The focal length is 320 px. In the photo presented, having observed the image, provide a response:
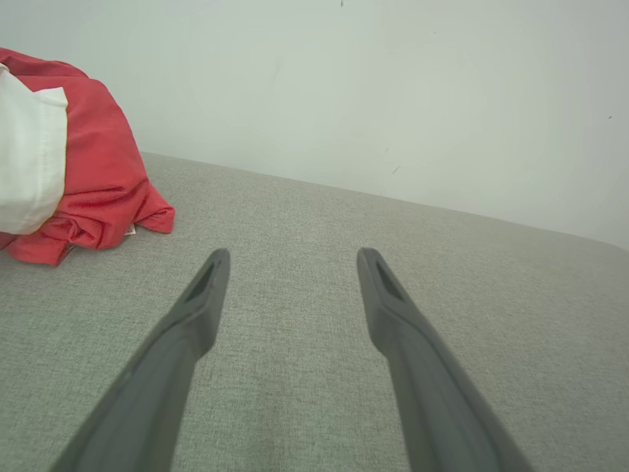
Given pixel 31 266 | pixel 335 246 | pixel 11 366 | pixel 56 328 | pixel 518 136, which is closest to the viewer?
pixel 11 366

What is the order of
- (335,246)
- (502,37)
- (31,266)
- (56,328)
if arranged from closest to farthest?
1. (56,328)
2. (31,266)
3. (335,246)
4. (502,37)

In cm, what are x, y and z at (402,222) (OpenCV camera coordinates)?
(11.2, -1.7, 41.4)

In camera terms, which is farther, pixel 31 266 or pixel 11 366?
pixel 31 266

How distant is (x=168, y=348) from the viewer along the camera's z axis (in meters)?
0.069

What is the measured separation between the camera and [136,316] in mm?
203

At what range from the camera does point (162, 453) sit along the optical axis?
58mm

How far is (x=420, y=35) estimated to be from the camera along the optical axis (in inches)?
21.69

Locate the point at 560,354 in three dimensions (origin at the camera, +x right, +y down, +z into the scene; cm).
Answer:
(20.9, 10.1, 27.4)

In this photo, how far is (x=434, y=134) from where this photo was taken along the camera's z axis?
63.3 cm

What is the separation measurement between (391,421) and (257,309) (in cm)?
11.4

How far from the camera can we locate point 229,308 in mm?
226

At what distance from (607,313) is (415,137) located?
41.3 centimetres

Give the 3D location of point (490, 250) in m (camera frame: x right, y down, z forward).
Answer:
(0.217, 0.018, 0.405)

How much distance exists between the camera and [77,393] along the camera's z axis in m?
0.159

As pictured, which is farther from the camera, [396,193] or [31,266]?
[396,193]

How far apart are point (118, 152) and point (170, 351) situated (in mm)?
236

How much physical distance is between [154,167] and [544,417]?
0.456 meters

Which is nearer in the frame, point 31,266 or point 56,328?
point 56,328

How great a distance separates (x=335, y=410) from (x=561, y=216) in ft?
2.596

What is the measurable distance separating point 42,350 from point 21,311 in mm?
37

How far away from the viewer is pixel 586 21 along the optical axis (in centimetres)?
56.0

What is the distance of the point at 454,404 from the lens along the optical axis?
2.39 inches
